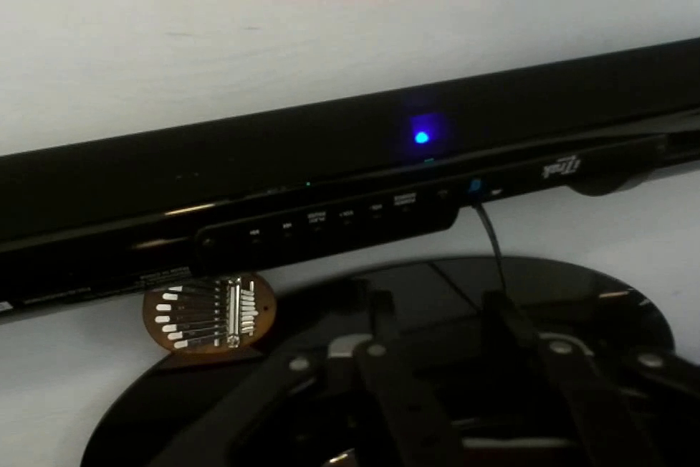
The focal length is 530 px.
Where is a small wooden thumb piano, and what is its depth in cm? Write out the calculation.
Position in the image: (211, 316)
Opposite edges: (144, 323), (276, 309)
Size in the image = sqrt((276 - 144)**2 + (323 - 309)**2) = 133 px
Real size ~ 7.0 cm
Depth = focal length * real size / size in the image = 530 * 7.0 / 133 = 27.9 cm
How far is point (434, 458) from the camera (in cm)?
8.3
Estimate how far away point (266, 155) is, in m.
0.218
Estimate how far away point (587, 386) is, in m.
0.104
